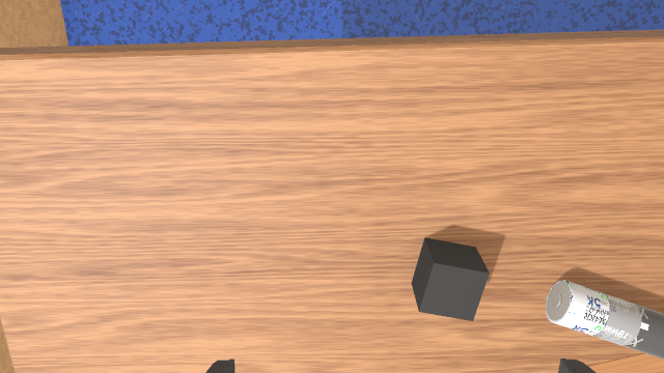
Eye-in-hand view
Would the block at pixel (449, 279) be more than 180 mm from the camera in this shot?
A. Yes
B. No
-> A.
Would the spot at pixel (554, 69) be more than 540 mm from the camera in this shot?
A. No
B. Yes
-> A.
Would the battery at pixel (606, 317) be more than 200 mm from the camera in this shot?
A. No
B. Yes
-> B.
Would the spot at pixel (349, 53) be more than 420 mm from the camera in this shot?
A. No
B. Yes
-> A.
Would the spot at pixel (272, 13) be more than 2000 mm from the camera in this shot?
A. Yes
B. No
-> B.
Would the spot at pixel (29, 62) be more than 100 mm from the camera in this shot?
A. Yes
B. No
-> A.
